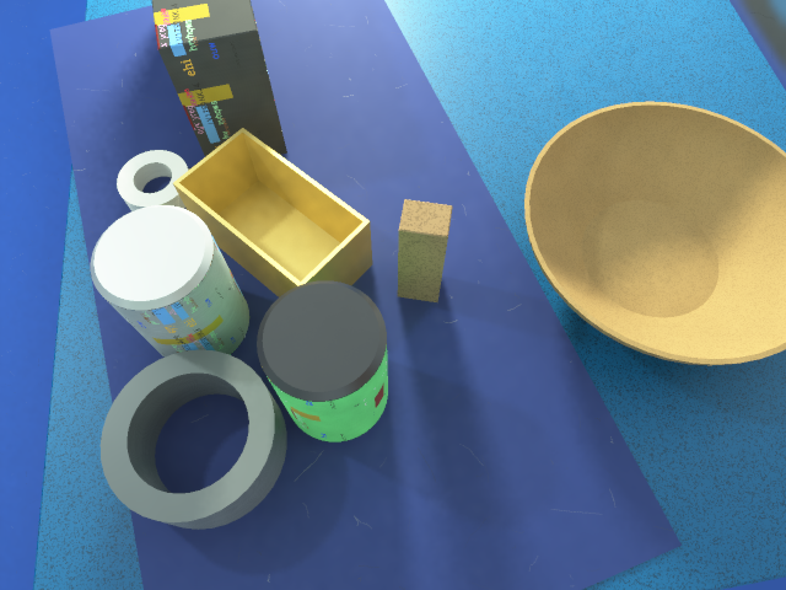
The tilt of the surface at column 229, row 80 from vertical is 0°.
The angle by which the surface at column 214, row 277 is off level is 90°.
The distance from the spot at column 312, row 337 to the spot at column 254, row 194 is 22 centimetres.
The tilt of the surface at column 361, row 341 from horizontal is 0°.
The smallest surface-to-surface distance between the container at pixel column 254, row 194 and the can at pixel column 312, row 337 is 2 centimetres.
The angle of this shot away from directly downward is 26°.
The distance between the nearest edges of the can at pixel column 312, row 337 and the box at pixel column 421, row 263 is 5 centimetres.
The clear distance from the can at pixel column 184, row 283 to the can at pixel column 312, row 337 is 5 centimetres.
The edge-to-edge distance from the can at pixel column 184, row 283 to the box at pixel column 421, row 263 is 12 centimetres.
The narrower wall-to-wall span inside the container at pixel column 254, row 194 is 6 centimetres.
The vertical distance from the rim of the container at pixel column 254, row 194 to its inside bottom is 6 centimetres.
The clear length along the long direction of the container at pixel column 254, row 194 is 13 centimetres.
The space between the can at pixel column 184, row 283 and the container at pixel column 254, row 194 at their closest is 2 centimetres.
